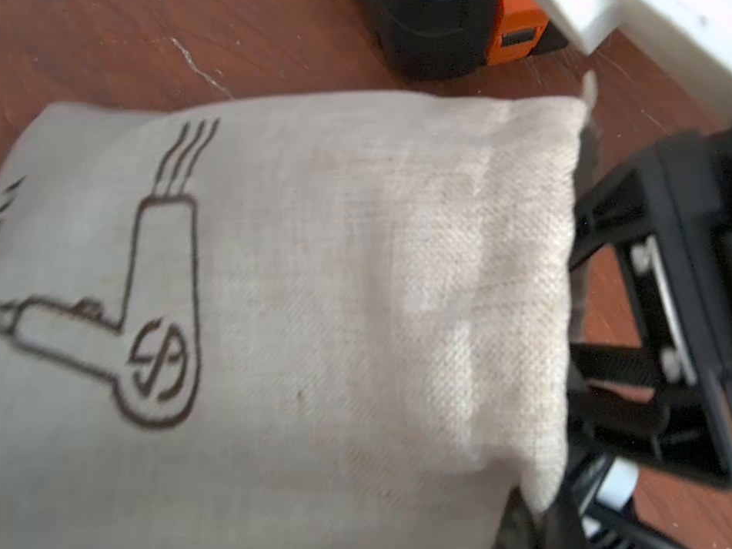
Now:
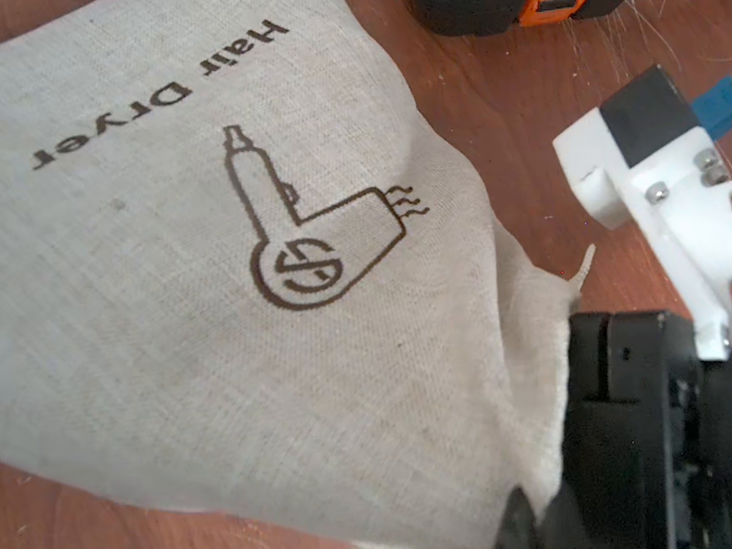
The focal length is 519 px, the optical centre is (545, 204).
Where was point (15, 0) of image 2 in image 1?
[13, 96]
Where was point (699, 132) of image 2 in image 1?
moved
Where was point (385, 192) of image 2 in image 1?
moved
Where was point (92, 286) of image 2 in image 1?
hidden
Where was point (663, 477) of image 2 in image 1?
moved
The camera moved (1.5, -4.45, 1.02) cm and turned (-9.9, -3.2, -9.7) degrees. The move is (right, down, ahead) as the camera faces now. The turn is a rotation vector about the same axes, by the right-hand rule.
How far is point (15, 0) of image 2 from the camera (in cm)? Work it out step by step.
Same point in image 1: (13, 96)
Lens distortion: small, but non-square pixels can throw off triangulation
Estimated depth ≈ 23.2 cm
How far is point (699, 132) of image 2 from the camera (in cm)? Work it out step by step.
Same point in image 1: it moved, so can't triangulate
Estimated depth ≈ 14.7 cm
